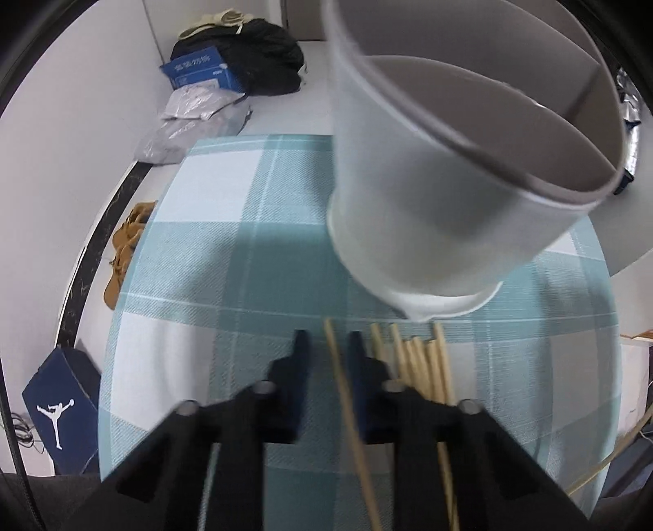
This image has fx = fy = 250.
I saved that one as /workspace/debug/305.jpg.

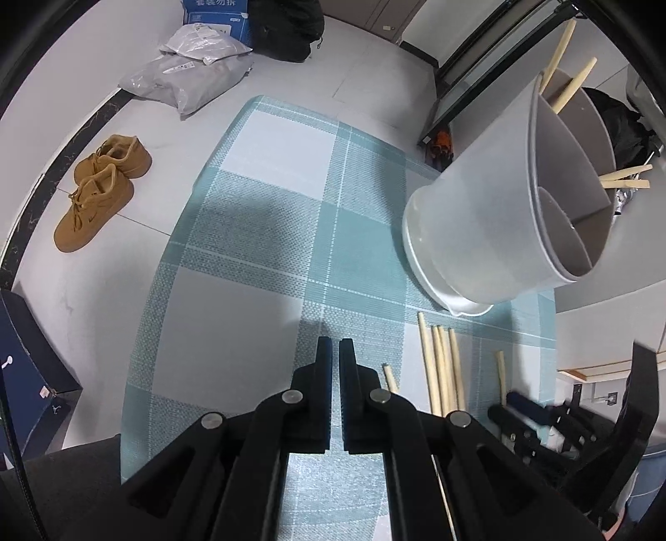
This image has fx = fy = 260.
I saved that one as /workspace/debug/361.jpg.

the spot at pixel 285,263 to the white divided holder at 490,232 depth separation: 36 millimetres
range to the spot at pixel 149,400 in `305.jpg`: 109 millimetres
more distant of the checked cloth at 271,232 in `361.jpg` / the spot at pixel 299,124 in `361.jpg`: The spot at pixel 299,124 in `361.jpg`
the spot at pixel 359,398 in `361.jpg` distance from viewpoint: 74 millimetres
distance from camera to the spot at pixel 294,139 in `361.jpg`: 177 millimetres
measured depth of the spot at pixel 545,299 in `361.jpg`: 263 millimetres
